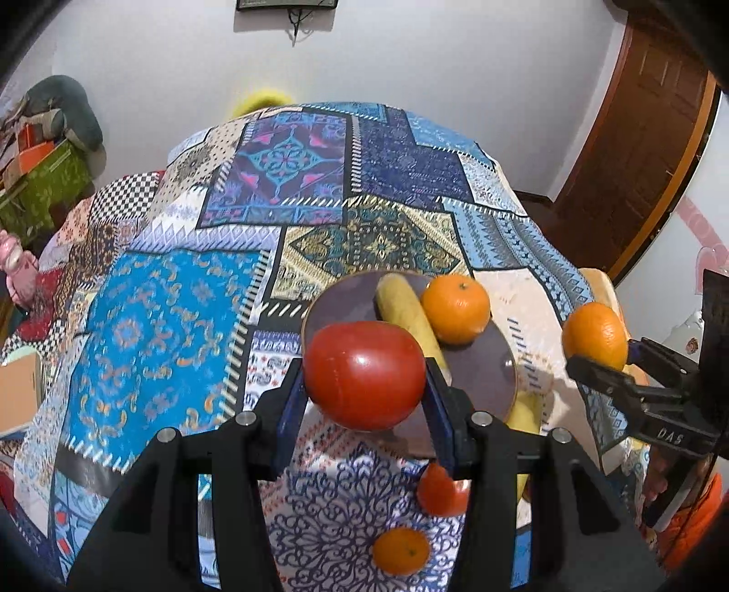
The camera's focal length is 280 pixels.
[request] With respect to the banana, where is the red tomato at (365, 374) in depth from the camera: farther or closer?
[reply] closer
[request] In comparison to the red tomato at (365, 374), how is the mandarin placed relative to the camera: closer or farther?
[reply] farther
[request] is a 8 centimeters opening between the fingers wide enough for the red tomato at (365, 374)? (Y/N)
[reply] Y
